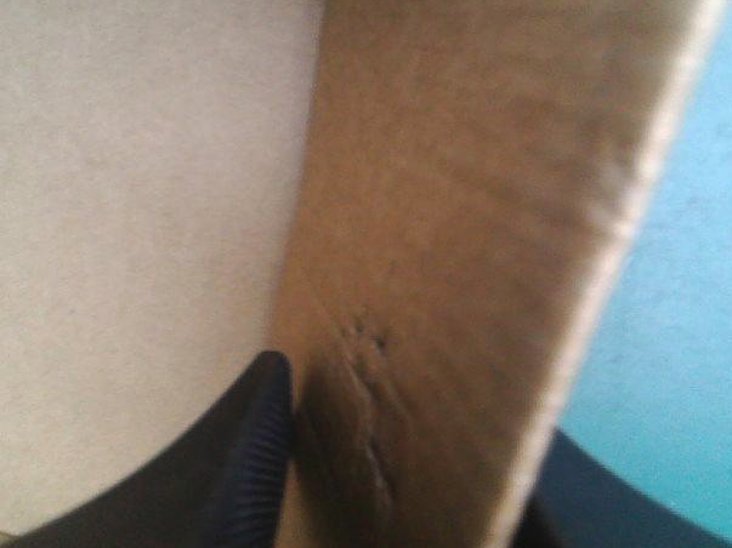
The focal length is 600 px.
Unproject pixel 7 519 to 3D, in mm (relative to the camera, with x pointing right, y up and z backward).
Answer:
(-112, -77, -194)

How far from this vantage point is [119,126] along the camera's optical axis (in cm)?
16.4

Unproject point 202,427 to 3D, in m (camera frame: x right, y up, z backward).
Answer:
(-0.024, -0.022, -0.090)

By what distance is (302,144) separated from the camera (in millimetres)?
160

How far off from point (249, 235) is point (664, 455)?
13.2 cm

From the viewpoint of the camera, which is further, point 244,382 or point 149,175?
point 149,175

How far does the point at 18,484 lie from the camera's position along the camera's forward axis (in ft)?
0.624

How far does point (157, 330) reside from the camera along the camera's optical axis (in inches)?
6.89

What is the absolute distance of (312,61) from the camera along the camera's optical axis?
0.510 ft

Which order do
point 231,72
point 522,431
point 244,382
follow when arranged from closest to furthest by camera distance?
point 522,431 < point 244,382 < point 231,72

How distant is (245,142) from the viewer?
163 millimetres

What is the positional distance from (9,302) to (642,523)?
0.572 ft

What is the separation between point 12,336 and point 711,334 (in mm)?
198

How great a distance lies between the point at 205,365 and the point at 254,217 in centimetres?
4.6

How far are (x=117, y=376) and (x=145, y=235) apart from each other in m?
0.043

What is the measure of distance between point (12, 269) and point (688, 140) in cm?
18.9

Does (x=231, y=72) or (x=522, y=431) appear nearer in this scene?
(x=522, y=431)

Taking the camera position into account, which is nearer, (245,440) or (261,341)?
(245,440)

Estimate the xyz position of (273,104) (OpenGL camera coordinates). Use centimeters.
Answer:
(-2.5, 4.6, -16.0)

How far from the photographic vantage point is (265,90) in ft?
0.524

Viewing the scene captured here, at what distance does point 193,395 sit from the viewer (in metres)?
0.178

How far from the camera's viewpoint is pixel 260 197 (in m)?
0.165

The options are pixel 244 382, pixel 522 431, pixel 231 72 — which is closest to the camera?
pixel 522 431
